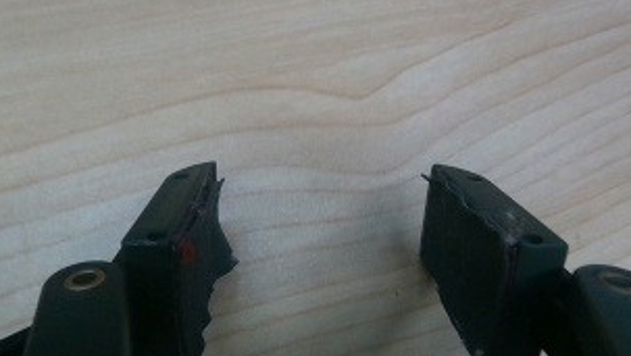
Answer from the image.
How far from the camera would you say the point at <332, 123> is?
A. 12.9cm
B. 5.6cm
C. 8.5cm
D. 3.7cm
A. 12.9cm

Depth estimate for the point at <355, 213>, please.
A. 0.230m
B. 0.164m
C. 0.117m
C. 0.117m

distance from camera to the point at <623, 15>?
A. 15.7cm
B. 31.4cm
A. 15.7cm

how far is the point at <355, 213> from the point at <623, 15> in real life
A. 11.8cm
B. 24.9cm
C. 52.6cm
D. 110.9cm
A. 11.8cm

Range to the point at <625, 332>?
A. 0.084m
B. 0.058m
B. 0.058m

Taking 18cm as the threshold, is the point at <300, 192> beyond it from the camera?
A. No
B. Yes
A. No

